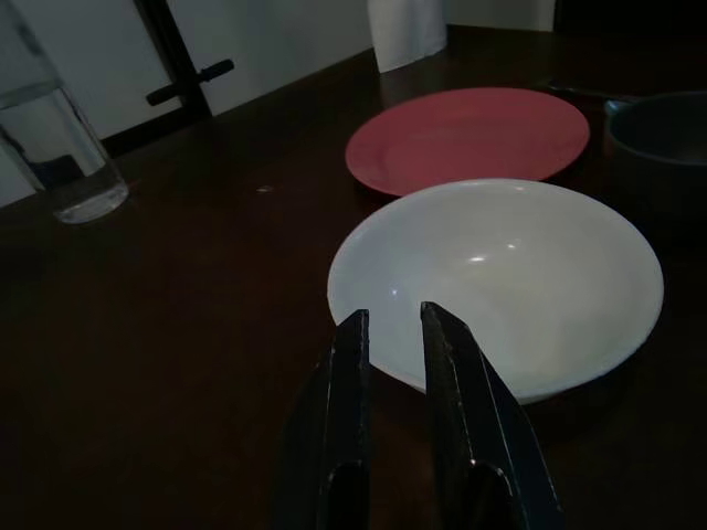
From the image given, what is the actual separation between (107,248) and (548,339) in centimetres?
38.5

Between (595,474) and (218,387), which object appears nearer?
(595,474)

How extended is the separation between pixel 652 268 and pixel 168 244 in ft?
1.184

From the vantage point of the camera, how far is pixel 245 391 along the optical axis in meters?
0.251

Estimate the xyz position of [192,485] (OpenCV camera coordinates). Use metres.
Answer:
(-0.079, 0.106, 0.214)

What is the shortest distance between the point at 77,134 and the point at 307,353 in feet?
1.121

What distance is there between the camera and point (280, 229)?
14.85 inches

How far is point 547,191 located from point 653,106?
102mm

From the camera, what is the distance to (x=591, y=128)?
0.397 metres

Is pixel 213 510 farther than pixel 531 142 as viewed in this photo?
No

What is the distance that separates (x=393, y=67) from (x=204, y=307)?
49.2 cm

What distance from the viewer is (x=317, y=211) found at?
38.5 centimetres

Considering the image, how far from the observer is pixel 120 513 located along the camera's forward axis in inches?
8.35

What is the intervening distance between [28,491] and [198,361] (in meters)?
0.102

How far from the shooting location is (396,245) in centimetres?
26.4

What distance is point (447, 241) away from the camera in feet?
0.889

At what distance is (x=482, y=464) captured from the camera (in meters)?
0.065

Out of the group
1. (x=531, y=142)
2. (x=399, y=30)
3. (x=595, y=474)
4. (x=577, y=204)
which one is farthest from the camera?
(x=399, y=30)

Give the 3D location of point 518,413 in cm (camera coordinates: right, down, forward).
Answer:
(2.6, 2.4, 7.3)

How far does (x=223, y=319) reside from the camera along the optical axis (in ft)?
0.989

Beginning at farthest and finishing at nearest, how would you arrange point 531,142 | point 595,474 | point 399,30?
point 399,30, point 531,142, point 595,474

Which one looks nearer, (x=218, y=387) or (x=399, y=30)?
(x=218, y=387)

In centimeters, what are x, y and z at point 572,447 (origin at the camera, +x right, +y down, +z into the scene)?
(9.1, 7.8, 19.0)
